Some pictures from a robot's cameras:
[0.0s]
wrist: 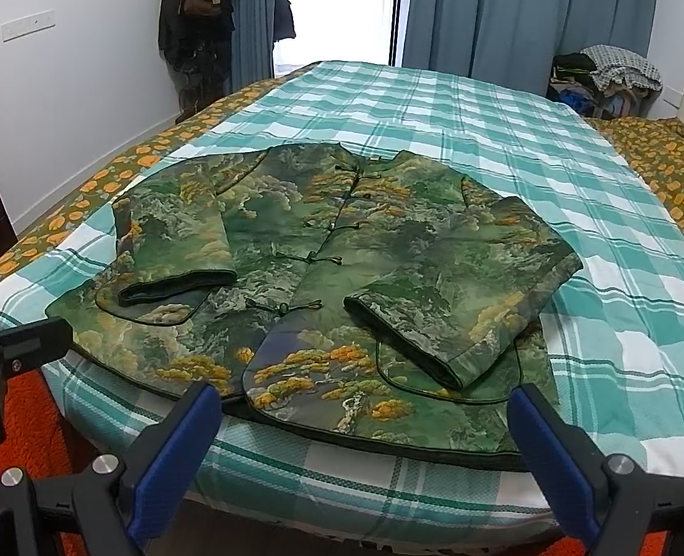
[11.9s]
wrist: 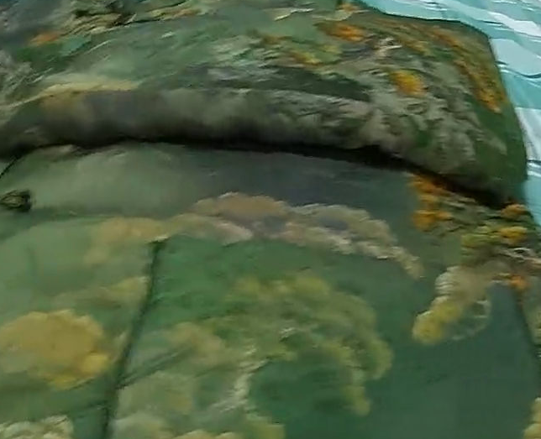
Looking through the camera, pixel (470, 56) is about 32.6 centimetres away.
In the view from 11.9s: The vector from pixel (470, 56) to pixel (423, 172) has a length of 13.6 centimetres.
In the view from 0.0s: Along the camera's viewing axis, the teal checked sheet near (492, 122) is 108.7 centimetres out.
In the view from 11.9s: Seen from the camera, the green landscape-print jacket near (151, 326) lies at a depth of 14.1 centimetres.
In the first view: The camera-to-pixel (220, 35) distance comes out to 203.7 centimetres.
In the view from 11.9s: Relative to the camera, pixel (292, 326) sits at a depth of 14.8 centimetres.
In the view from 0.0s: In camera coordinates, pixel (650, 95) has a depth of 159.3 centimetres.
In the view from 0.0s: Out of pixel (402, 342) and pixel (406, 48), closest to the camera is pixel (402, 342).
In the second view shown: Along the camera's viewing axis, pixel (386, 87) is 26.7 centimetres out.
